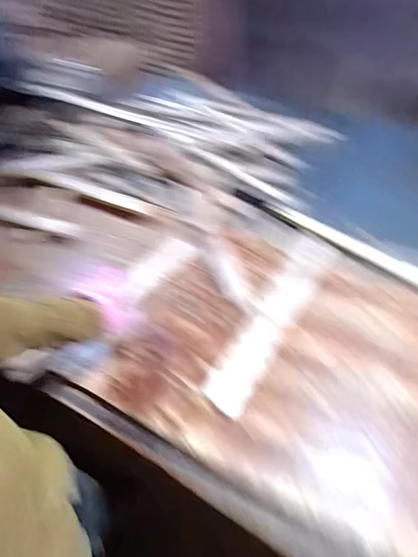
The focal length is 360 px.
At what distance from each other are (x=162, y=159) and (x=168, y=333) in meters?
0.604

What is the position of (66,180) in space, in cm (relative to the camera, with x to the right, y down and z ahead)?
(-39.9, -27.5, 101.1)

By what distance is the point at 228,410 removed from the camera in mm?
585

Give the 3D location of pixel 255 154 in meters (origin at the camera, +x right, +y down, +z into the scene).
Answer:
(0.152, -0.404, 1.170)

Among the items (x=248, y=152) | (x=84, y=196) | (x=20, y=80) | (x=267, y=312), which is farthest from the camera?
(x=20, y=80)

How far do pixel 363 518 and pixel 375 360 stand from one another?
26.1 cm

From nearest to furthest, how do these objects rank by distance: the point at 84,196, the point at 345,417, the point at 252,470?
the point at 252,470
the point at 345,417
the point at 84,196

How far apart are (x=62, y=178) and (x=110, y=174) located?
0.146 metres

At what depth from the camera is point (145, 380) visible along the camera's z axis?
0.628 metres

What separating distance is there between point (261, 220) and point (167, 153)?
356 mm

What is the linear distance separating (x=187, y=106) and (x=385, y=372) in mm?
1158

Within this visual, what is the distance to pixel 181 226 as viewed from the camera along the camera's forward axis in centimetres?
91.6

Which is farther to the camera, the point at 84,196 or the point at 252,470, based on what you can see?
the point at 84,196

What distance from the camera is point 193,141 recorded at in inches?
44.89

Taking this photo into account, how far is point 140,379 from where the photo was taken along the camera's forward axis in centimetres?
63.1

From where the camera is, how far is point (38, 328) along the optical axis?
493mm

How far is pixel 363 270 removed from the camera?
82.6 centimetres

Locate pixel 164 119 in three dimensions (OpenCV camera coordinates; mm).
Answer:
(-155, -547, 1240)

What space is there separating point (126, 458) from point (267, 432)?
233mm

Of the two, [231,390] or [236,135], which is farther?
[236,135]

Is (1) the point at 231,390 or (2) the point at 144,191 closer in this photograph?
(1) the point at 231,390

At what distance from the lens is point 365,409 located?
1.949ft

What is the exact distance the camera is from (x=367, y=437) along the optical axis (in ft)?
1.850
